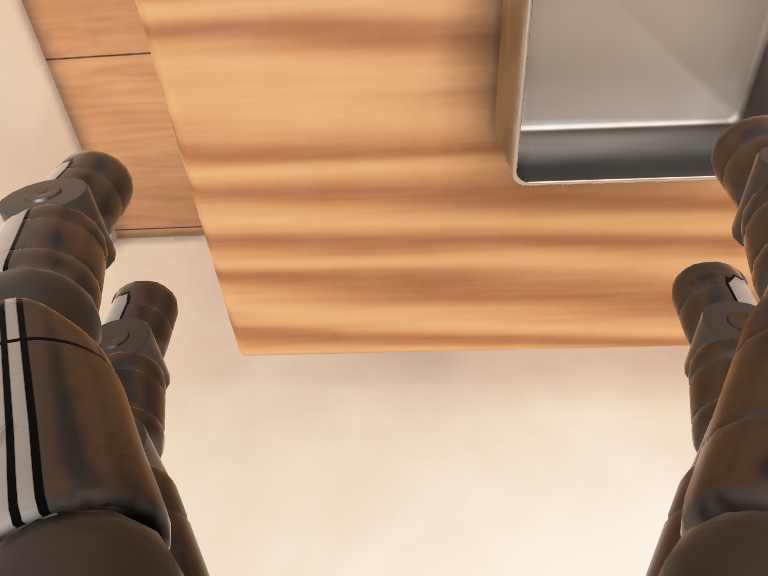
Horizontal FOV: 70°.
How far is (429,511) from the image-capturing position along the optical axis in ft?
2.41

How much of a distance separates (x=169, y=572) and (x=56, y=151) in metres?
1.38

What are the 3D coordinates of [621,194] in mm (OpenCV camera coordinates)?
(191, -75, 437)

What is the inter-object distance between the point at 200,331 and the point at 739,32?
0.98 m

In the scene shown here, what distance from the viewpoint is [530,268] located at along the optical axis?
48.1cm

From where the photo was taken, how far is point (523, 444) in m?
0.81

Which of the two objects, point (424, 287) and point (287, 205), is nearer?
point (287, 205)

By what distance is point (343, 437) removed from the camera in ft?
2.78

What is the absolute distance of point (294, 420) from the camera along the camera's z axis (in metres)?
0.88

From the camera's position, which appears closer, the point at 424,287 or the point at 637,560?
the point at 424,287

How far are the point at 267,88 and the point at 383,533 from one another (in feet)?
1.87

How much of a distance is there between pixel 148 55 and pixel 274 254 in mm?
910

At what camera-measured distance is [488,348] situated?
0.54 metres

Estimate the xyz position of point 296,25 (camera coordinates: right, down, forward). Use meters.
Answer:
(-0.060, -0.180, 0.373)

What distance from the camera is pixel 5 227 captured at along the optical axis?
95mm

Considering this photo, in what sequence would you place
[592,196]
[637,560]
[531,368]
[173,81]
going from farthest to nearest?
1. [531,368]
2. [637,560]
3. [592,196]
4. [173,81]

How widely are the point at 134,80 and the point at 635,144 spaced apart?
1.14 m

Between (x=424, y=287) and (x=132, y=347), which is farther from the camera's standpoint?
(x=424, y=287)

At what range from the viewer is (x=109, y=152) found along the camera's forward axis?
4.220 feet

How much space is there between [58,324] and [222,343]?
3.351ft

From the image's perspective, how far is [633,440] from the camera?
0.81m

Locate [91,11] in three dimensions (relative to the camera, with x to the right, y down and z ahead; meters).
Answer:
(-0.596, -0.564, 1.109)

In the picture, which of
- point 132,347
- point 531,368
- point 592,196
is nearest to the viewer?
point 132,347
